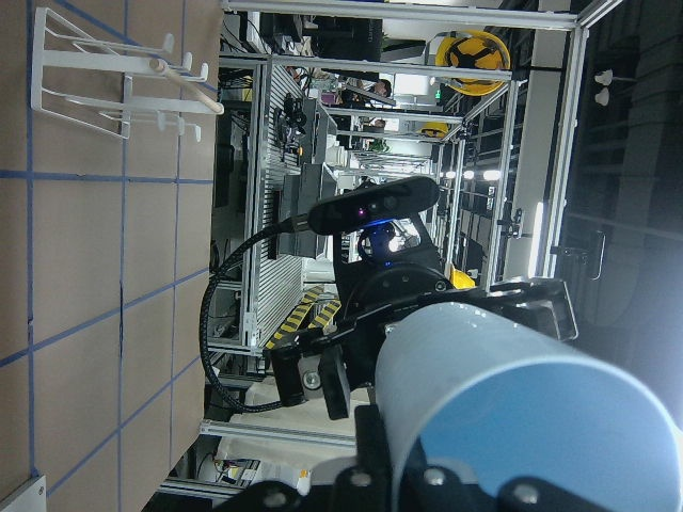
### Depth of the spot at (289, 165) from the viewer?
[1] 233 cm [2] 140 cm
[1]

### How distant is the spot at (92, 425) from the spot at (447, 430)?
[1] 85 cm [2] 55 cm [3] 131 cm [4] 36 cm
[1]

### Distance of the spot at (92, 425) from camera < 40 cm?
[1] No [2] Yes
[1]

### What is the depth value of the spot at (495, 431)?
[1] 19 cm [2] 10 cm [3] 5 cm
[1]

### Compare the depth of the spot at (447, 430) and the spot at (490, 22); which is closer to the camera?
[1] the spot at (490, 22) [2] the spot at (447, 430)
[2]

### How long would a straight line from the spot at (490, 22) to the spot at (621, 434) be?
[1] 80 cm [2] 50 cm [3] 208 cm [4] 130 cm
[4]

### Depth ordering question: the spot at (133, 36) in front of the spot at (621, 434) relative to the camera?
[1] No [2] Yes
[1]

